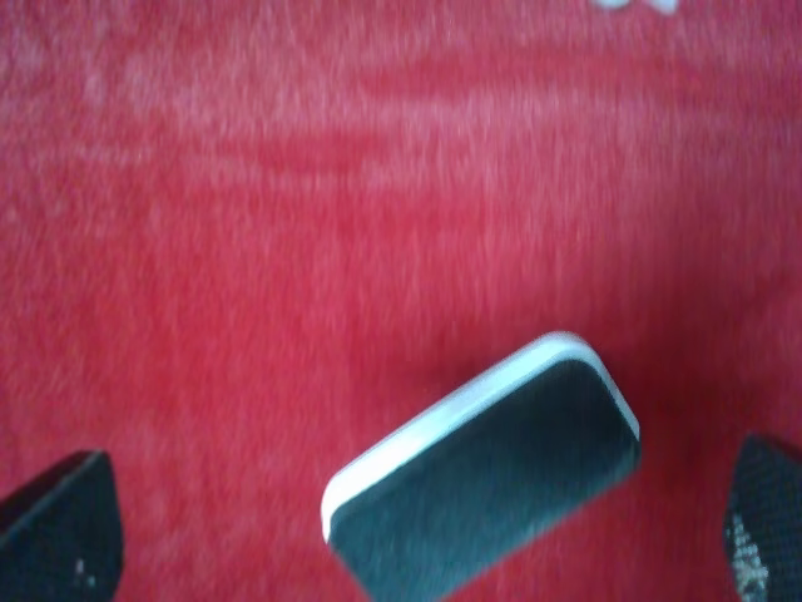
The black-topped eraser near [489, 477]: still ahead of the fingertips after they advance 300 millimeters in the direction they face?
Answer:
no
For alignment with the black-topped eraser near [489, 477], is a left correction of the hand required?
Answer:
no
